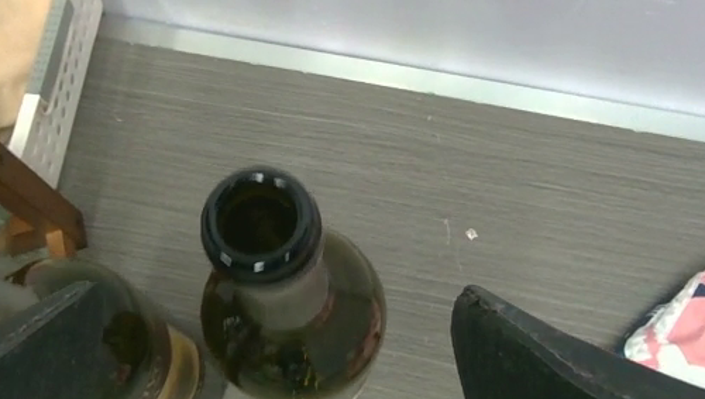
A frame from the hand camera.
I'd like the distance from the camera to the point at (257, 96). Reply in plain English. -> Looks like 48.2 cm.
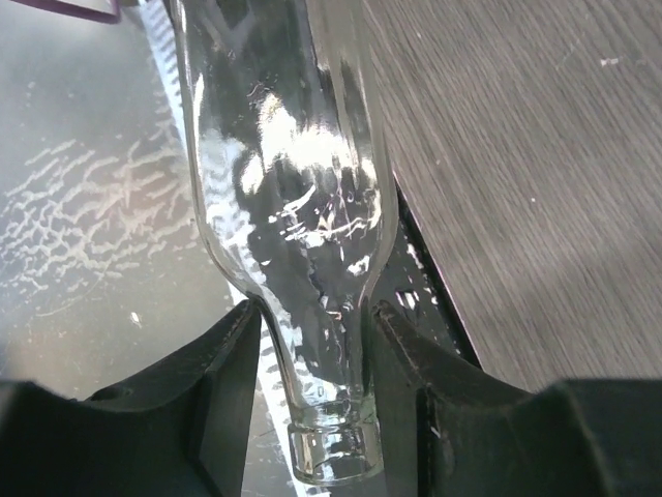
I'd like the distance from the camera to the point at (46, 224). Reply in plain English. -> Looks like 40.8 cm.
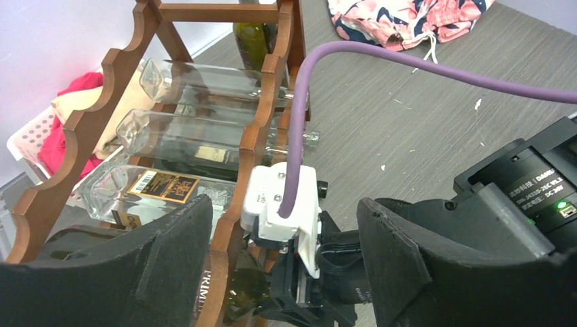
I'd like the distance from the camera to the point at (260, 126). Reply in plain English. -> Looks like 29.8 cm.
